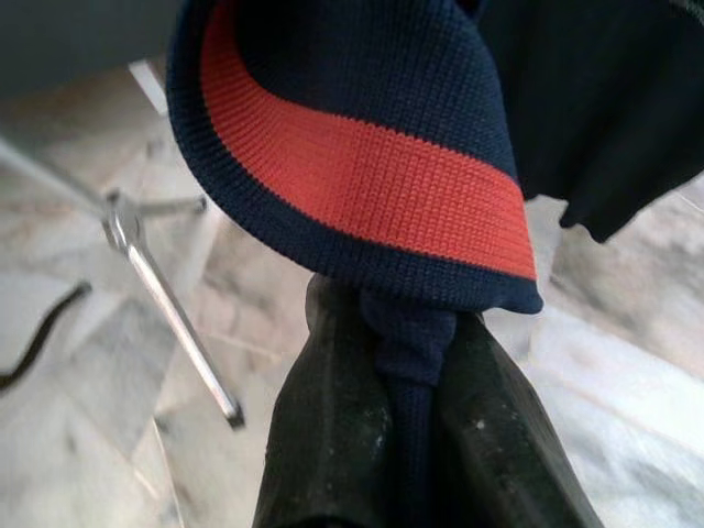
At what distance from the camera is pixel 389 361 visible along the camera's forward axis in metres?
0.060

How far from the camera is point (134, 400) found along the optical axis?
2.466ft

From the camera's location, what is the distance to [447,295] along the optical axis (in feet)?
0.198

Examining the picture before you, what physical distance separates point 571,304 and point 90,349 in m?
0.863

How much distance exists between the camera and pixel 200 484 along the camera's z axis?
27.06 inches

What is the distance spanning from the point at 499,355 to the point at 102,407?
0.855 meters

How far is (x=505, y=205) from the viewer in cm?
6.6

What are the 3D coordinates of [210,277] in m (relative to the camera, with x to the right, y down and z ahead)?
(-0.276, 0.026, 0.837)

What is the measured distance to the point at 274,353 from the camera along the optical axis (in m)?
0.767

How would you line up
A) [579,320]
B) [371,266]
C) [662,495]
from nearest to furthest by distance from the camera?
[371,266] → [662,495] → [579,320]

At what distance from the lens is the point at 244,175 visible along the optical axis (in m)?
0.065

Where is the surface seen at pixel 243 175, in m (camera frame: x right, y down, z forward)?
(-0.017, -0.013, 0.066)

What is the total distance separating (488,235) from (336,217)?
2.2cm

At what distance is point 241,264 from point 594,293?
647 mm

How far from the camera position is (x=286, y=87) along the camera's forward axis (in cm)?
6.8

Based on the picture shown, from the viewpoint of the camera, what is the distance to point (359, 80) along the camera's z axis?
0.063 metres

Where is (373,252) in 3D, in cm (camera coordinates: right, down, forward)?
(0.2, -0.2, 6.0)

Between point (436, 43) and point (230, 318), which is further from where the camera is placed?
point (230, 318)

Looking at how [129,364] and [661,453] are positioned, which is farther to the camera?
[129,364]

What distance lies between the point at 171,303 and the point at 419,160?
2.012 feet

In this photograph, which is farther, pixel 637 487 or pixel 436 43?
pixel 637 487

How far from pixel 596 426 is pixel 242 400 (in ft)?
1.858

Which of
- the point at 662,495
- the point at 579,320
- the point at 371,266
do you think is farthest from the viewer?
the point at 579,320
